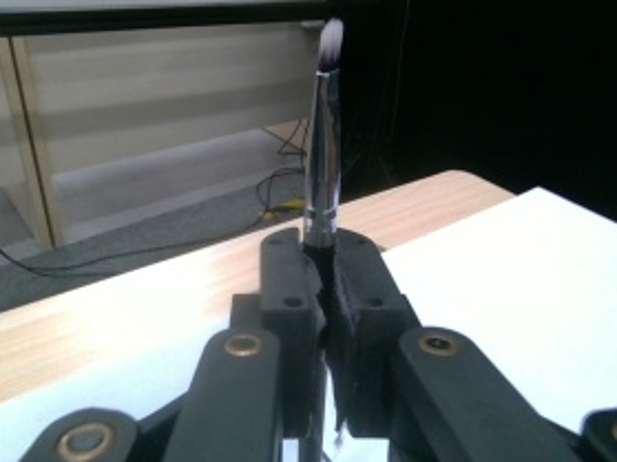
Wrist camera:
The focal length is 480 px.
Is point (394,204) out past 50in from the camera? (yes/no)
no
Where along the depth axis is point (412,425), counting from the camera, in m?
~0.072m
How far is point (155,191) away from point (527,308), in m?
~1.529m
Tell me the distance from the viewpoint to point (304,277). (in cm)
~8.8cm
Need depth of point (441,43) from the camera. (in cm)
~122.6cm
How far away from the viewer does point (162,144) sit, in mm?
~1487mm
